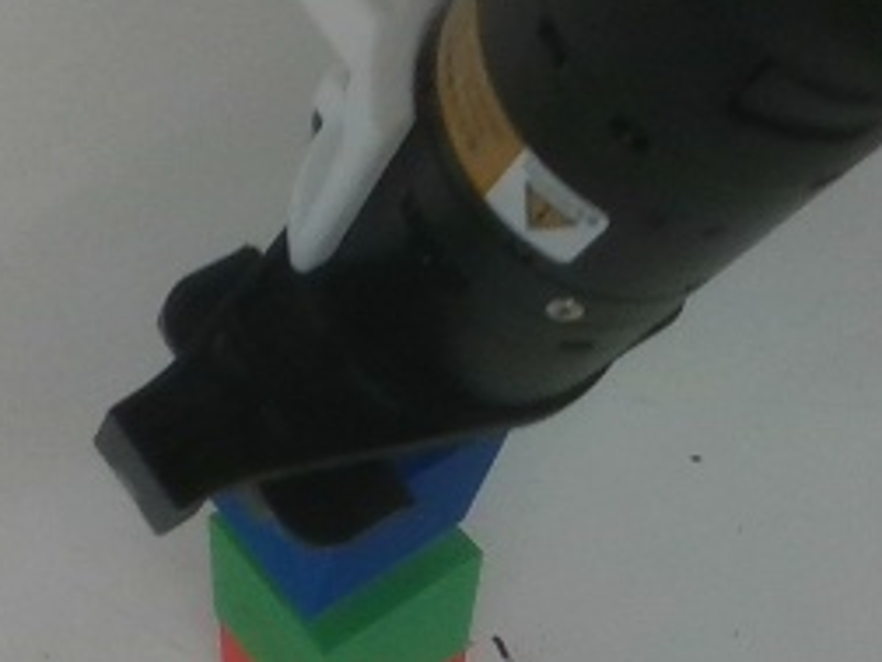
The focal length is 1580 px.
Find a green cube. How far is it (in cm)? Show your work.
Position in the image: (348, 660)
Endpoints: (226, 626), (467, 640)
Apparent size = √((467 − 226)² + (640 − 626)²) = 241 px
Real size ≈ 6.7 cm
Depth = focal length × real size / apparent size = 1580 × 6.7 / 241 = 43.9 cm
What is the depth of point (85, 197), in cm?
61.9
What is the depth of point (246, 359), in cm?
28.8
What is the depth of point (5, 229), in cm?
60.6
